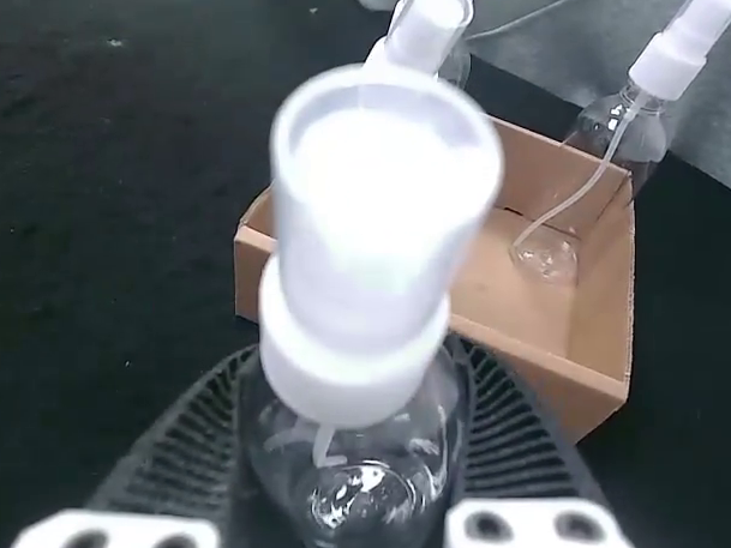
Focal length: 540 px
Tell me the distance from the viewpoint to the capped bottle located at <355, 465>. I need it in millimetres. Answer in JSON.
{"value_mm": 99}
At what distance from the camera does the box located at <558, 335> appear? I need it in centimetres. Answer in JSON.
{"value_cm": 27}
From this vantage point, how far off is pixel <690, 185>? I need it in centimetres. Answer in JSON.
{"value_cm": 38}
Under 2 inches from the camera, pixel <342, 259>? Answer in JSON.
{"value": false}
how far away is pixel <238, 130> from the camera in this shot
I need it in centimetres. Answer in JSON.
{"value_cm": 33}
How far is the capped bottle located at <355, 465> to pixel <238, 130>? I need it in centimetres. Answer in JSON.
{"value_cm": 27}
